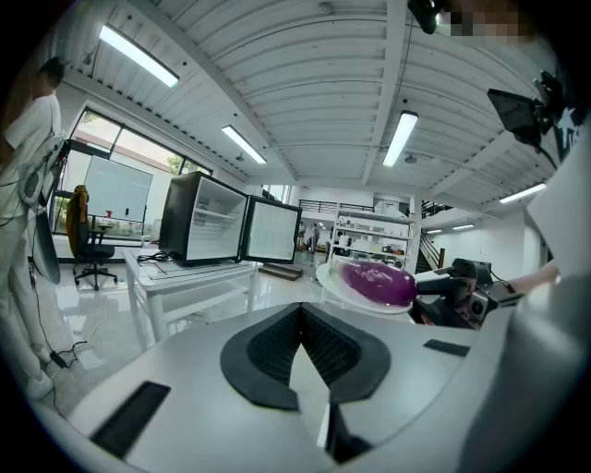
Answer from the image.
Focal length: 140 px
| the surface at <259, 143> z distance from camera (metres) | 2.69 |
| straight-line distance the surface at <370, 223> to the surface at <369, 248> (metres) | 0.70 |
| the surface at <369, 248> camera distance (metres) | 3.10 |
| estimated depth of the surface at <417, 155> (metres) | 1.97 |
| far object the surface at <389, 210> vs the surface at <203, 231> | surface at <389, 210> |
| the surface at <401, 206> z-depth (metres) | 3.78 |
